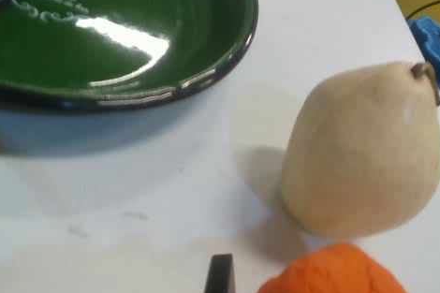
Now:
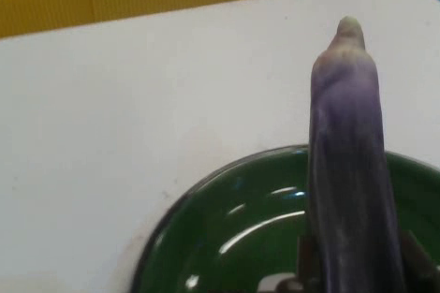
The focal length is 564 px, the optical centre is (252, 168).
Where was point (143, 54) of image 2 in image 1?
out of view
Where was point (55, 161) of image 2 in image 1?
out of view
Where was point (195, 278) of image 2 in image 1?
out of view
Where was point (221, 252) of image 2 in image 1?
out of view
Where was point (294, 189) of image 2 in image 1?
out of view
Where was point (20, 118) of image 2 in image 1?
out of view
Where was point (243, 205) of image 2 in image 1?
out of view
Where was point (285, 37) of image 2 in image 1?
out of view
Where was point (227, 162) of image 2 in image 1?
out of view
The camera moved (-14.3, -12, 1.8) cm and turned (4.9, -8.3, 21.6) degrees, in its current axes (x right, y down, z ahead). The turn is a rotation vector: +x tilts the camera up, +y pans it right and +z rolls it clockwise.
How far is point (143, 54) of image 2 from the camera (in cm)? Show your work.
Same point in image 1: out of view, so can't triangulate
Depth ~ 47.1 cm
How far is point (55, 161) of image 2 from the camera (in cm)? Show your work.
Same point in image 1: out of view, so can't triangulate
Depth ~ 37.7 cm
